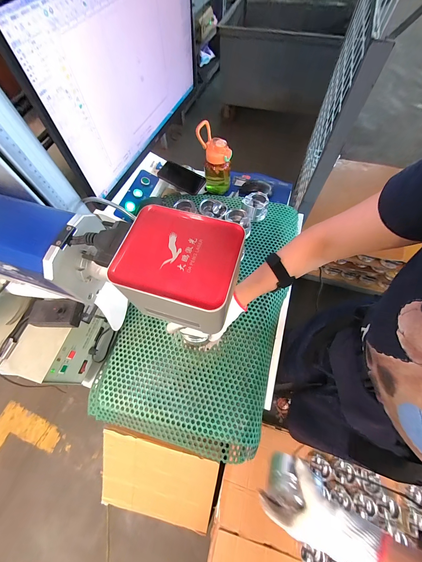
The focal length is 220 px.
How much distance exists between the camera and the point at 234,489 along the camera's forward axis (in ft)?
3.046

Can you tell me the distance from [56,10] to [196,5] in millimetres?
2520

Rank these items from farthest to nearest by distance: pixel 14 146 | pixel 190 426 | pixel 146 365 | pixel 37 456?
pixel 37 456
pixel 146 365
pixel 190 426
pixel 14 146

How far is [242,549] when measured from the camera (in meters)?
0.825

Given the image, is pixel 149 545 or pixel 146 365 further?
pixel 149 545

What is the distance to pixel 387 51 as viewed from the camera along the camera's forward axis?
47.1 cm

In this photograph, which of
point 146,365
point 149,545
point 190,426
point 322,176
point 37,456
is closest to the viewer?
point 190,426

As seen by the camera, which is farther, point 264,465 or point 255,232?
point 264,465

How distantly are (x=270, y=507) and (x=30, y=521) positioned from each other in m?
1.254

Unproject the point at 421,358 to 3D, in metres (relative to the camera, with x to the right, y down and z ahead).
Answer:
(0.189, 0.070, 0.200)

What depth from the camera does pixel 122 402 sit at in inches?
19.49

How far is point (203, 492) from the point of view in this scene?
91.8 cm

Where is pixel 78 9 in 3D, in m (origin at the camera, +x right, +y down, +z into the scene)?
(-0.175, -0.361, 0.296)

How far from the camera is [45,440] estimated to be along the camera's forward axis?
108.5cm

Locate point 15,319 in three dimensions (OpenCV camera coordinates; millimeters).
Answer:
(-381, 75, 434)

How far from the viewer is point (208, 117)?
2.218 m

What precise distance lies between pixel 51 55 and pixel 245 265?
53.1cm

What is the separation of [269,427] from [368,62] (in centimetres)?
124.2

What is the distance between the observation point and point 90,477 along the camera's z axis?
40.62 inches

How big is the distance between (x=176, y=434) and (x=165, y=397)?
7.7 cm

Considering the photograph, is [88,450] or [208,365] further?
[88,450]

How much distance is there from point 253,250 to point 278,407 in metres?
0.831

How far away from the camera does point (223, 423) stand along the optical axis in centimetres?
47.2
